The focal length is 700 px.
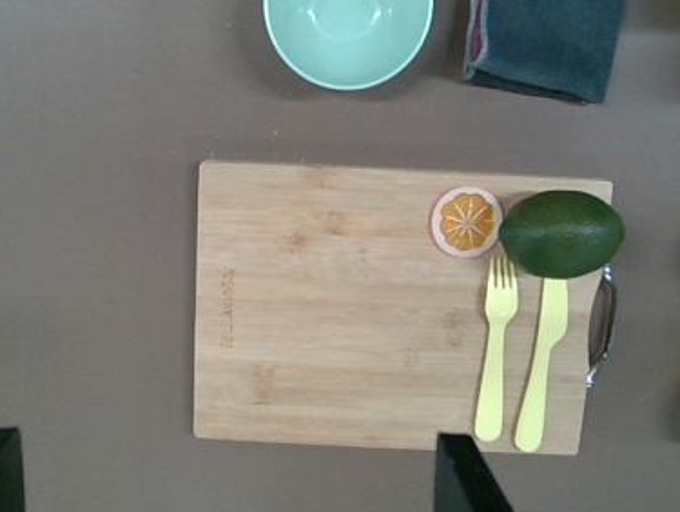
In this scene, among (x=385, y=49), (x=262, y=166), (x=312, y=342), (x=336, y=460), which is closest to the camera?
(x=385, y=49)

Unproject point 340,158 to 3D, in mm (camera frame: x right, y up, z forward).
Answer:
(-1, 79, 566)

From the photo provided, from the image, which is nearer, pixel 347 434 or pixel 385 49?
pixel 385 49

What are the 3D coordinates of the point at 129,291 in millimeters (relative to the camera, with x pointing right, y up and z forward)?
(-178, -30, 585)

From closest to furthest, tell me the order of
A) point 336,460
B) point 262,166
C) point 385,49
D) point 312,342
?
point 385,49, point 262,166, point 312,342, point 336,460

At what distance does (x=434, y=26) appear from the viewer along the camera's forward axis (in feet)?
1.788

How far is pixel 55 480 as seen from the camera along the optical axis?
62.5 centimetres

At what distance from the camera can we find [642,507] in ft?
2.167

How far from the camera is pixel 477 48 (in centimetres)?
51.9

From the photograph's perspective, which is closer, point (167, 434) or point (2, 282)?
point (2, 282)

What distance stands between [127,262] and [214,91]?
16.0 centimetres

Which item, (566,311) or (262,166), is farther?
(566,311)

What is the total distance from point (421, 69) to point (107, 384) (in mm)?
374

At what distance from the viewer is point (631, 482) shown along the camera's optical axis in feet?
2.145

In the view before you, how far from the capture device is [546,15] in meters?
0.526

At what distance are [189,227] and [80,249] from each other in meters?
0.094

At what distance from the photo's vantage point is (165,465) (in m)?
0.627

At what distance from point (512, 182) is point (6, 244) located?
0.419m

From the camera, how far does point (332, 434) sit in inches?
24.14

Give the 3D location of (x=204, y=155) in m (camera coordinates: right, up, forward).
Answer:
(-0.111, 0.082, 0.560)

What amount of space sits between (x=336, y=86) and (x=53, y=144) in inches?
9.37

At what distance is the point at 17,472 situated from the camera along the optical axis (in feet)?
0.483

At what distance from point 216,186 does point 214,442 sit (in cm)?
22.9
